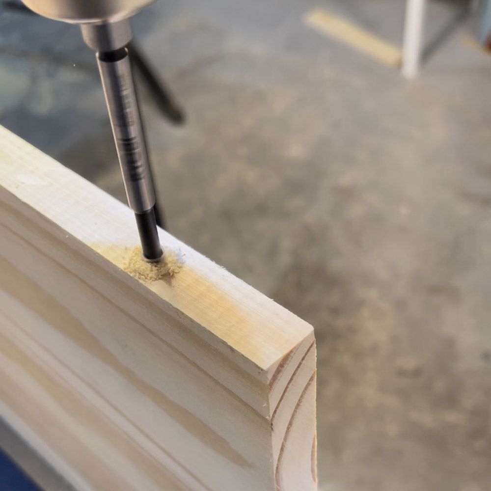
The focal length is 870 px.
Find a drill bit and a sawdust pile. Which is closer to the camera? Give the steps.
Drill bit: pixel (126, 125), depth ≈ 22.8 cm
Sawdust pile: pixel (153, 268), depth ≈ 25.6 cm
Compare the depths: 22.8 < 25.6
Closer to the camera: drill bit
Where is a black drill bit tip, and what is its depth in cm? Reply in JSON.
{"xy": [149, 235], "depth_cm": 25.3}
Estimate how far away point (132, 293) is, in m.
0.258
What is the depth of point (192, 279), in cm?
25.6
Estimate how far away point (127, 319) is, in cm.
26.8
